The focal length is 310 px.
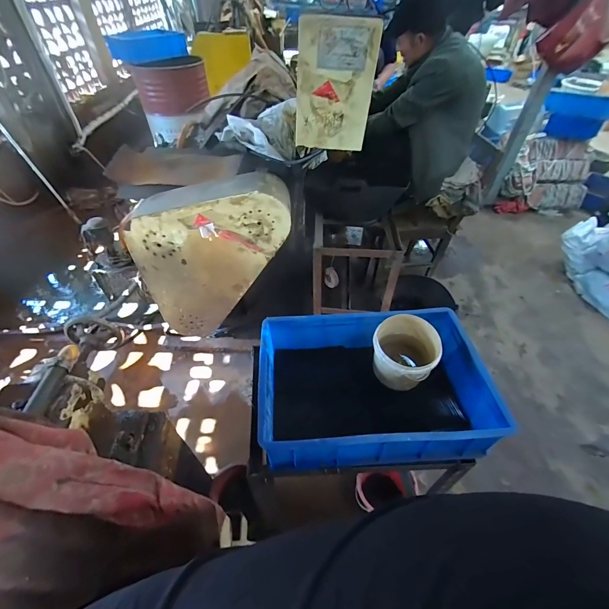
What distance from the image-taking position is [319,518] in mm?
1192

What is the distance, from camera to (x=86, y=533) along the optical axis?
0.413 meters

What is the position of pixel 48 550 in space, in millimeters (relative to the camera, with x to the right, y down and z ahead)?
(-317, 305, 383)

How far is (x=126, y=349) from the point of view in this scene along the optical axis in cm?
166.3

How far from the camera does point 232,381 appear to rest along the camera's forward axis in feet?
5.257

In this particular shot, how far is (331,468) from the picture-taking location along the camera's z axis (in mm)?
678

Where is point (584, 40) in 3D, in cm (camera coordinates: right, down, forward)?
(162.1, -153.0, 179.1)

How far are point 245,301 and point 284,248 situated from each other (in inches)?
13.08

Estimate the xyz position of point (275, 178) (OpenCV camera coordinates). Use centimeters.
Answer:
(-9.9, -42.4, 104.1)

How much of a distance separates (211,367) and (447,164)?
1.516m

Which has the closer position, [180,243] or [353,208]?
[180,243]

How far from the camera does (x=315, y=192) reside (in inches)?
56.15

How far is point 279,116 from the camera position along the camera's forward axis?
3.551ft

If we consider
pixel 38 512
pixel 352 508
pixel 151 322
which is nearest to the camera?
pixel 38 512

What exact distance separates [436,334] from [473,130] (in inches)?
47.21

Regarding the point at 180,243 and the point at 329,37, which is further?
the point at 180,243

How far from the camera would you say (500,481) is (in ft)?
4.304

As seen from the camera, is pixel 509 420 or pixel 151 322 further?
pixel 151 322

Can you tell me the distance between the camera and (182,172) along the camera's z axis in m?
1.257

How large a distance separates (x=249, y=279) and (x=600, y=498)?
5.486 ft

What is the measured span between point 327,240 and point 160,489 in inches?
77.64

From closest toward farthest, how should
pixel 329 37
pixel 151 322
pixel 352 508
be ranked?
pixel 329 37 < pixel 352 508 < pixel 151 322

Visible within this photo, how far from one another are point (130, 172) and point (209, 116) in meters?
0.584
